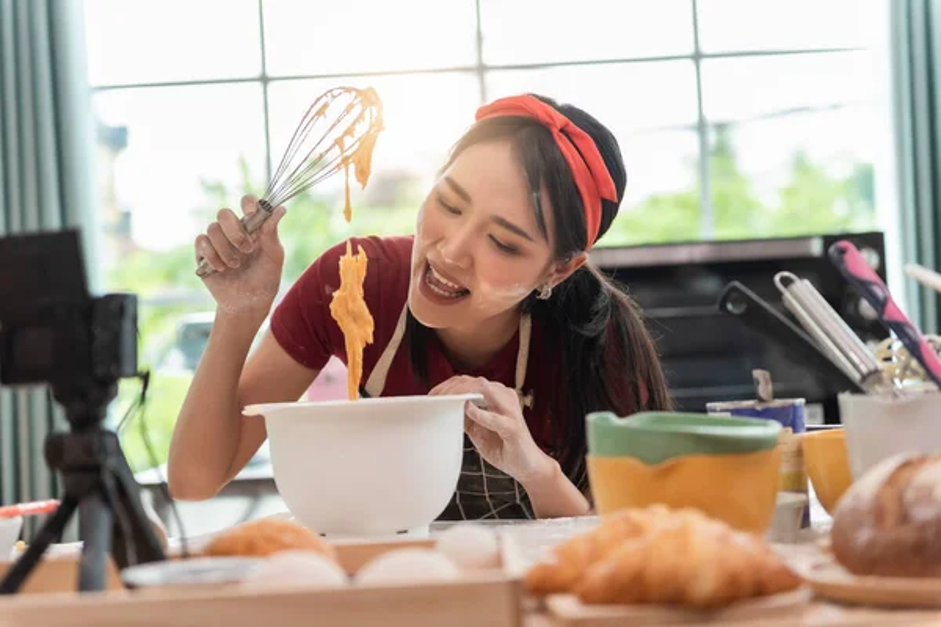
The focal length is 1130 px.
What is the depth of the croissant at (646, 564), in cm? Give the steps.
Endpoints: (526, 571), (801, 583)
True size ≈ 13.3 cm
Apparent size = √((801 - 526)² + (583 - 571)²) = 275 px
Depth = focal length × true size / apparent size = 1130 × 13.3 / 275 = 54.7 cm
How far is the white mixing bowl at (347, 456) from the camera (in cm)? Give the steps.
Endpoints: (242, 411), (482, 399)
True size ≈ 19.8 cm
Apparent size = √((482 - 242)² + (411 - 399)²) = 240 px
Depth = focal length × true size / apparent size = 1130 × 19.8 / 240 = 93.2 cm
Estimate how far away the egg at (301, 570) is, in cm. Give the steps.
Endpoints: (244, 582), (347, 580)
True size ≈ 5.1 cm
Apparent size = √((347 - 244)² + (582 - 580)²) = 103 px
Depth = focal length × true size / apparent size = 1130 × 5.1 / 103 = 56.0 cm
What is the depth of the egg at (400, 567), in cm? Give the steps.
Endpoints: (354, 576), (459, 572)
True size ≈ 5.2 cm
Apparent size = √((459 - 354)² + (576 - 572)²) = 105 px
Depth = focal length × true size / apparent size = 1130 × 5.2 / 105 = 56.0 cm
